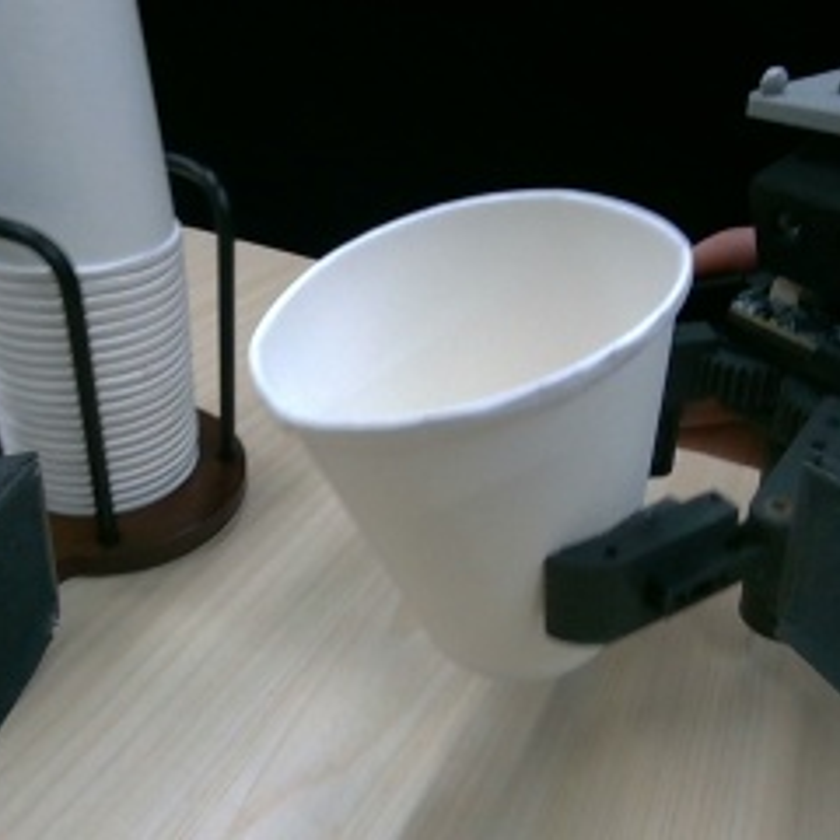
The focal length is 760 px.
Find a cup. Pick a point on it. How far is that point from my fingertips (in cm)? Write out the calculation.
Where the fingertips would meet: pixel (421, 471), depth ≈ 11.4 cm
Cup: pixel (491, 421), depth ≈ 12.4 cm
Forward = object depth − fingertip depth = 12.4 − 11.4 = 1.0 cm
Right of the fingertips ≈ 1.2 cm
Down from the fingertips ≈ -0.7 cm
Distance = √(forward² + right² + down²) = √(1.0² + 1.2² + (-0.7)²) = 1.7 cm
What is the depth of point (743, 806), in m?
0.22
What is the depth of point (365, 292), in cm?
17.5
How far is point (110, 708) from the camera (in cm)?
23.1
